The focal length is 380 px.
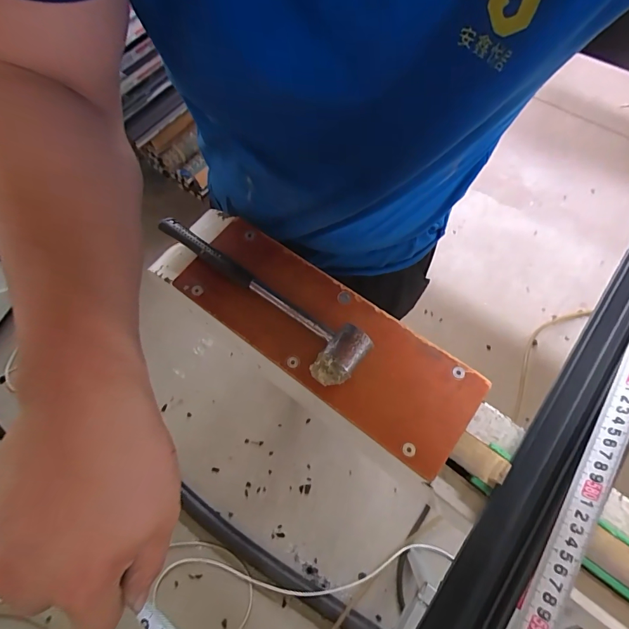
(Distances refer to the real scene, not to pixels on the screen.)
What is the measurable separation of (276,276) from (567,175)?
70.77 inches

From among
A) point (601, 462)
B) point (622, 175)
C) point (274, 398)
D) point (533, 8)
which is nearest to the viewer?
point (533, 8)

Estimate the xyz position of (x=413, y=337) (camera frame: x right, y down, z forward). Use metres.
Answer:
(0.096, 0.022, 0.368)

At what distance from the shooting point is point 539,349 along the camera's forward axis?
1.326 m

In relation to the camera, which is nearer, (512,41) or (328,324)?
(512,41)

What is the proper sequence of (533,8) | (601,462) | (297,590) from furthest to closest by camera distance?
(297,590) > (601,462) > (533,8)

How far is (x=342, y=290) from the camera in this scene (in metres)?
0.394

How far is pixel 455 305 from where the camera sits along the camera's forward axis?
1.435m

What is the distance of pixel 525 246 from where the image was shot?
1.525 meters

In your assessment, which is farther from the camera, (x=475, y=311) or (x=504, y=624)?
(x=475, y=311)

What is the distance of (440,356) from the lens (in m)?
0.359

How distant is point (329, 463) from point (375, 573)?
330mm

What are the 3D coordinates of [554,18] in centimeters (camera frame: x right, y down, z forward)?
(11.5, -14.1, 18.1)

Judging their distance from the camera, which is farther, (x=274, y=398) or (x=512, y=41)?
(x=274, y=398)

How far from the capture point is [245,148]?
35.6 centimetres

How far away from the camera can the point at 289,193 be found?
0.377m

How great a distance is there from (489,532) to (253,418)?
1.087 meters

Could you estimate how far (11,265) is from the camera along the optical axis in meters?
0.202

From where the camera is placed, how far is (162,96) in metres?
1.174

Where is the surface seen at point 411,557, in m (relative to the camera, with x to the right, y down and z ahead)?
(0.281, 0.705, 1.100)

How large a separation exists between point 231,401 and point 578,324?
4.172ft

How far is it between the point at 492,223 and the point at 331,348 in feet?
4.866

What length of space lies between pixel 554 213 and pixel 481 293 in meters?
0.520
